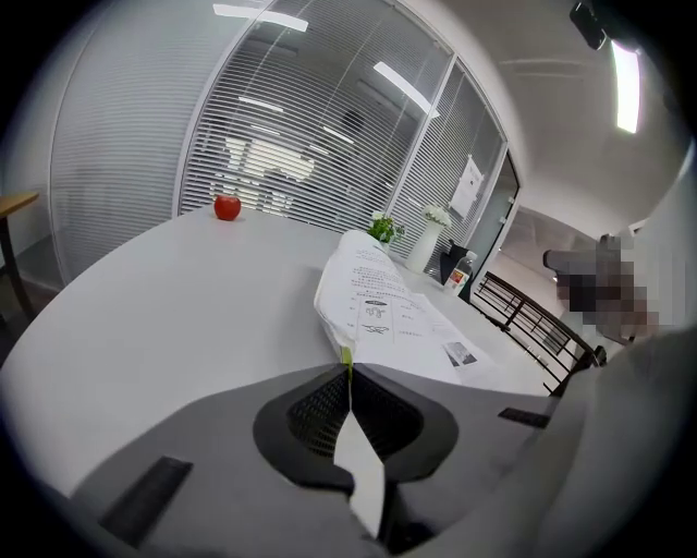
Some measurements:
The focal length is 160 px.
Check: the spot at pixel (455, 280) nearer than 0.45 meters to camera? no
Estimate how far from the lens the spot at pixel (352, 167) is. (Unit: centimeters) 77.9 centimeters, roughly.
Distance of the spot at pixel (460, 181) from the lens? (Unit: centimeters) The camera is 108.9 centimeters from the spot at pixel (460, 181).
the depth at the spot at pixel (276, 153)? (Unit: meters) The spot at pixel (276, 153) sits about 0.606 meters away.
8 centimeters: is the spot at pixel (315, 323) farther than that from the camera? yes
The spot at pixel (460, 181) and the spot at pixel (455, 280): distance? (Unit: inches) roughly 42.7 inches
